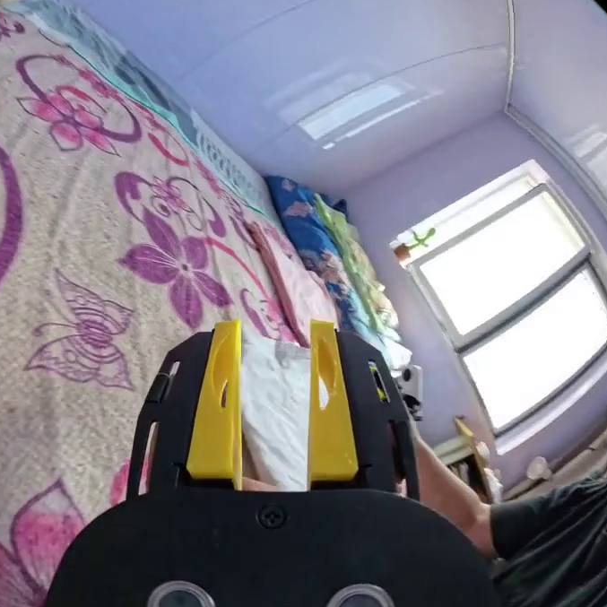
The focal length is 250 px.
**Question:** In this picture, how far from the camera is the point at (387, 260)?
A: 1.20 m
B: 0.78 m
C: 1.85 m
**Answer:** C

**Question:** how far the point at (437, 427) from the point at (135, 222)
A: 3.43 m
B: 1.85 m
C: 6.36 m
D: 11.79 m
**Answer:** B

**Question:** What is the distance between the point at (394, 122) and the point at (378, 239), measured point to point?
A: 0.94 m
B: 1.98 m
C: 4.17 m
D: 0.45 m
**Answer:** A

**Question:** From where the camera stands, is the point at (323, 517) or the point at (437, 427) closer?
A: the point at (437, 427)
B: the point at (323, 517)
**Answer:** B

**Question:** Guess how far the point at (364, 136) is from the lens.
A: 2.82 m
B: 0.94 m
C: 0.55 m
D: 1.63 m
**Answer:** D

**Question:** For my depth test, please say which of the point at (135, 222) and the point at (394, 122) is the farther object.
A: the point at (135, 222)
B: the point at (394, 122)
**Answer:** B

